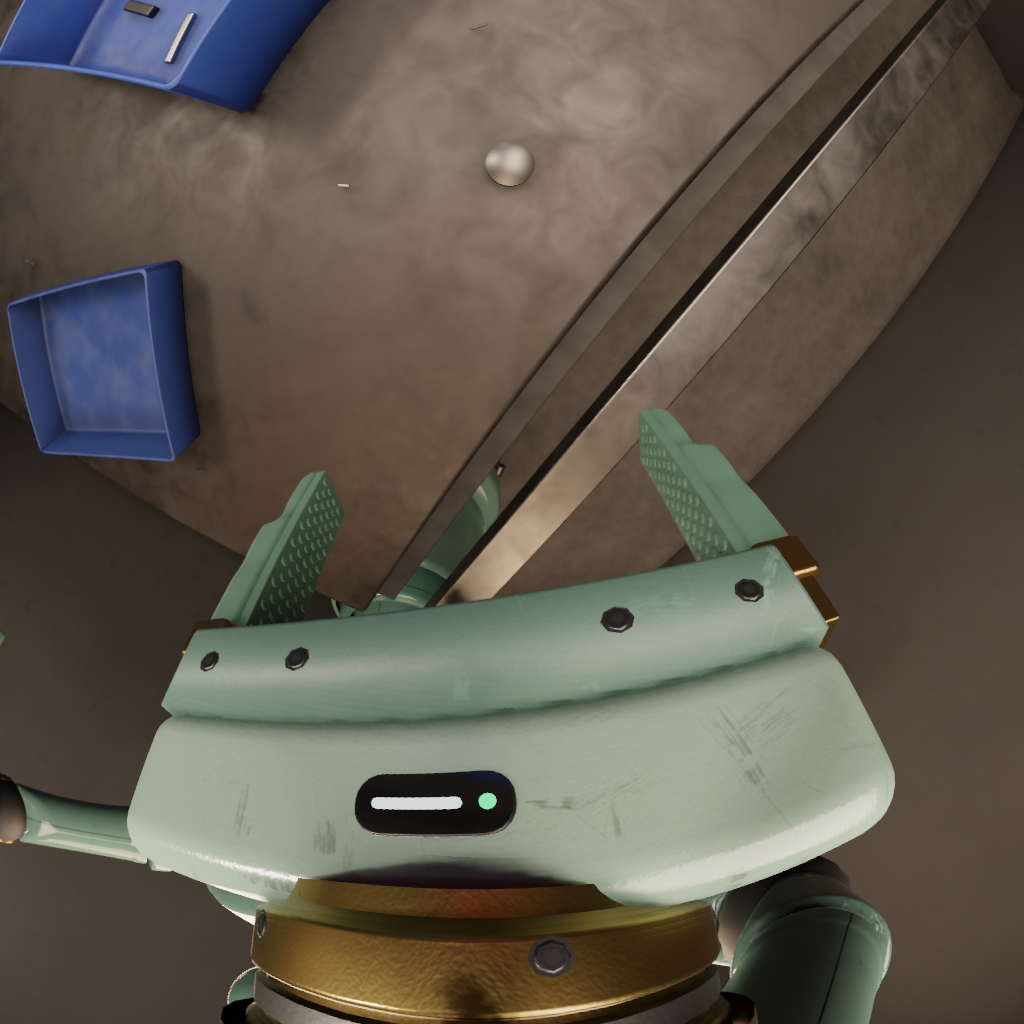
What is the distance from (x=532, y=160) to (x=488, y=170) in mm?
37

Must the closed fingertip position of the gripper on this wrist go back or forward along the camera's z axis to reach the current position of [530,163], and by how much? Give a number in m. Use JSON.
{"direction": "forward", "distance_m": 0.126}

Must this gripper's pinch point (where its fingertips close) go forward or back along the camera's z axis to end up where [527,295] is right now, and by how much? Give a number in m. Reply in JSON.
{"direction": "forward", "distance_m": 0.204}

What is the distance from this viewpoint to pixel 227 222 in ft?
0.93

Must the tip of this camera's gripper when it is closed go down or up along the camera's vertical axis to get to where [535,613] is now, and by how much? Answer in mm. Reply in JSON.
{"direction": "down", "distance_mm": 32}

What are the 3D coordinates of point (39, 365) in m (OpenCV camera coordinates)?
(-0.585, -0.181, 0.295)

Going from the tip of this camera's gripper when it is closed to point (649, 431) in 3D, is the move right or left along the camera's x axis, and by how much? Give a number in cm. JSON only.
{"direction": "right", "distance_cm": 5.4}

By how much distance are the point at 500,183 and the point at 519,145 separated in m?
0.04

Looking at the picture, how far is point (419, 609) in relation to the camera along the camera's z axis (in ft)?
0.22

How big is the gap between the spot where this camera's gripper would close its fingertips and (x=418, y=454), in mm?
308

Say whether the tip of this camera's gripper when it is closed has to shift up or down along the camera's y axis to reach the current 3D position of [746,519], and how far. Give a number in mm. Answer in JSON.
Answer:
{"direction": "down", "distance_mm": 19}

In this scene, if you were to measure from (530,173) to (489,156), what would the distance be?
0.04m

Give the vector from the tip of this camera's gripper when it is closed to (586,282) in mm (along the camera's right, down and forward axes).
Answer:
(76, -186, 199)

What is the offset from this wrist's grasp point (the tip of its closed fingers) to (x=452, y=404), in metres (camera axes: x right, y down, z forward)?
(-0.047, -0.087, 0.263)

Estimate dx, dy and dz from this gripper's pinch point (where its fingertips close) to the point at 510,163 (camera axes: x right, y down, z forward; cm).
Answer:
(0.9, -26.1, 12.4)

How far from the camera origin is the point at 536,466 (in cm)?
132.7

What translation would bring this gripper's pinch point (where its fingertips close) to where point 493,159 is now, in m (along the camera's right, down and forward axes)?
(-0.004, -0.265, 0.123)

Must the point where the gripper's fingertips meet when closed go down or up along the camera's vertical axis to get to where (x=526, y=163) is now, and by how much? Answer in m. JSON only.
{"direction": "up", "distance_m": 0.262}

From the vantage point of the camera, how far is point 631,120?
0.26m

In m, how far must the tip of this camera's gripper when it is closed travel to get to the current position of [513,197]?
0.29
